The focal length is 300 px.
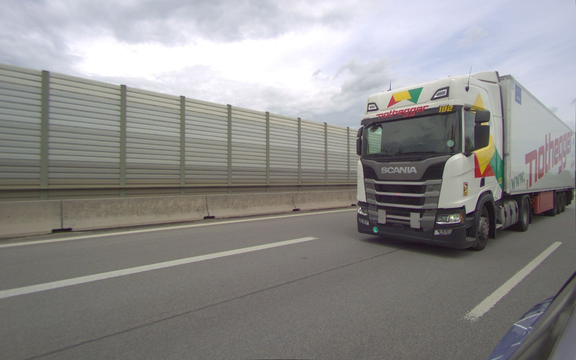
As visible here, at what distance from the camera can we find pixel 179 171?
11003mm

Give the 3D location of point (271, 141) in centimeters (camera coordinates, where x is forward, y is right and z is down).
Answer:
(1387, -61, -157)

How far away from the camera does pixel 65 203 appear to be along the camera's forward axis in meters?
7.71

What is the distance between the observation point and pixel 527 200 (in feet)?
28.0

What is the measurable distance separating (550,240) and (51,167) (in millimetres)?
13323

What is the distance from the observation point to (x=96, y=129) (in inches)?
368

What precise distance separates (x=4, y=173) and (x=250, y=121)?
27.0ft

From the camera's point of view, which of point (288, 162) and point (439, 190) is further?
point (288, 162)

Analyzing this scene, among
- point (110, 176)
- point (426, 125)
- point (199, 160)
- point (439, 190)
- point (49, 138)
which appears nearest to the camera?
point (439, 190)

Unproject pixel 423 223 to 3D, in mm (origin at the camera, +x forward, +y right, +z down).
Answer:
(6185, 2888, 928)

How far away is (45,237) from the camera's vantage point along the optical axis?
23.7 feet

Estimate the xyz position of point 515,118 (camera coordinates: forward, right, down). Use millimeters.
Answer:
(7325, 5683, -1364)

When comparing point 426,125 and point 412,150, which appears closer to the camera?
point 412,150

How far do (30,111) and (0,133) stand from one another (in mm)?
886

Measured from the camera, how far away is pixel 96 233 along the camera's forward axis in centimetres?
780

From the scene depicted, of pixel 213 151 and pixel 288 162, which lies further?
pixel 288 162

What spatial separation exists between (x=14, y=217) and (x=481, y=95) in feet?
35.8

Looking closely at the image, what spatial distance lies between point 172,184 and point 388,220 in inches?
297

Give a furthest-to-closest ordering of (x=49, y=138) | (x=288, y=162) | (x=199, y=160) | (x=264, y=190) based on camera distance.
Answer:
1. (x=288, y=162)
2. (x=264, y=190)
3. (x=199, y=160)
4. (x=49, y=138)

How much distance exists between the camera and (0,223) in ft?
22.5

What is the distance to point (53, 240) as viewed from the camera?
22.8 feet

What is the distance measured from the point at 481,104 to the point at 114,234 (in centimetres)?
909

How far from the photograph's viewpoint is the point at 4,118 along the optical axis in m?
7.97
